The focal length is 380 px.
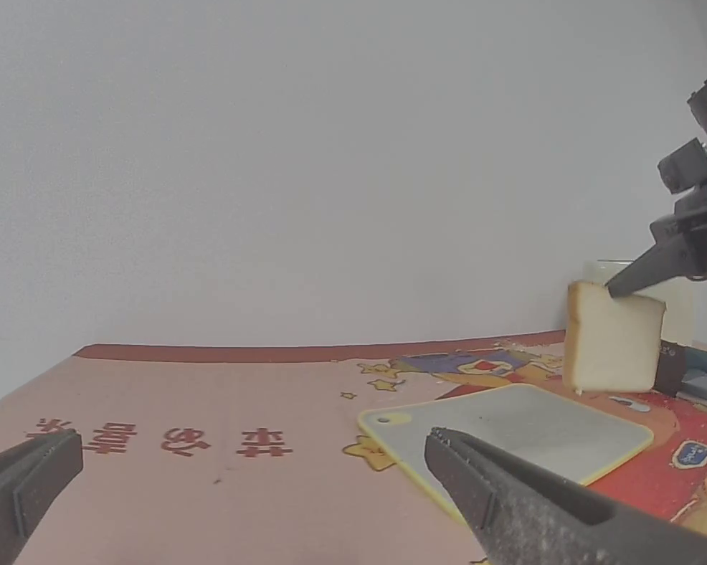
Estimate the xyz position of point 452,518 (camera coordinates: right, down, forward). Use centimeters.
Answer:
(7.5, 15.8, 23.7)

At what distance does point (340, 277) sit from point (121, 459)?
1.628 feet

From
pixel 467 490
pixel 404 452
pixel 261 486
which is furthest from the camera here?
pixel 404 452

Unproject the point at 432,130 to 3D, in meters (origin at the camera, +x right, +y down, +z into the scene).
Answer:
(0.169, -0.297, 0.731)

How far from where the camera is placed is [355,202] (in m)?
0.694

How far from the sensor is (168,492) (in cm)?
22.8

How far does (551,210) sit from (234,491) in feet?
2.769

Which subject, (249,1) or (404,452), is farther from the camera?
(249,1)

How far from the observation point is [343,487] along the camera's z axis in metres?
0.270

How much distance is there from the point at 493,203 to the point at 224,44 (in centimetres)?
62.6

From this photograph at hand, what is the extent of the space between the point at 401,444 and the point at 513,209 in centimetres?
62.0

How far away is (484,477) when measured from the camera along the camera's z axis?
8.7 centimetres

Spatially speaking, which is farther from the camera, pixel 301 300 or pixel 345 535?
pixel 301 300

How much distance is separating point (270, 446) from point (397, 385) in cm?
22.7

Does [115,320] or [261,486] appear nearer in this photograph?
[261,486]

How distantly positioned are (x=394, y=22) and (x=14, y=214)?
34.03 inches

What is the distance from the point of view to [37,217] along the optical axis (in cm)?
51.7

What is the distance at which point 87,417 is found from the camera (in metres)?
0.308

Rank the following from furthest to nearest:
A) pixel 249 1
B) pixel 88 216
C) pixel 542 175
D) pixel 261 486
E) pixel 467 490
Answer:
pixel 542 175 → pixel 249 1 → pixel 88 216 → pixel 261 486 → pixel 467 490

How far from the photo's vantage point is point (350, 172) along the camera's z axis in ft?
2.260

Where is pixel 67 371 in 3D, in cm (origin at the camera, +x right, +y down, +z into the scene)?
(-39.2, 13.6, 41.8)

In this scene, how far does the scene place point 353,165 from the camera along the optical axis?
69.0cm

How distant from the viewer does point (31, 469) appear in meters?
0.059
